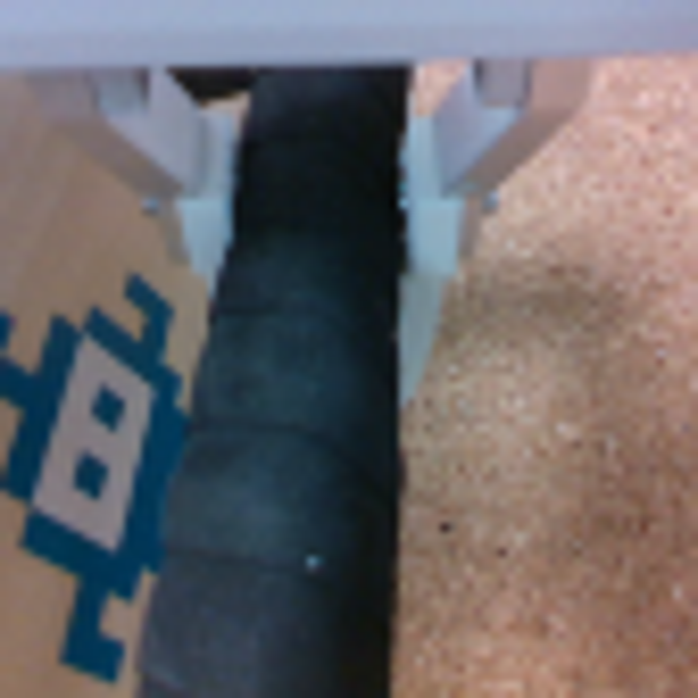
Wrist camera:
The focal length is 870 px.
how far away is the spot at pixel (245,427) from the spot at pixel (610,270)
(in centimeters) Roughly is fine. approx. 17 cm
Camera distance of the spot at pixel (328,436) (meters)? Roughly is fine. approx. 0.12 m
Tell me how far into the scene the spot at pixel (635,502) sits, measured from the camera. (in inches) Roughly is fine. approx. 9 in
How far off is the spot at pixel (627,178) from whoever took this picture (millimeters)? approx. 281 mm
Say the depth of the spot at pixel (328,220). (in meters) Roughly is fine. approx. 0.14 m
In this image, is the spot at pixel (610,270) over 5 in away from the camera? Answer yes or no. yes
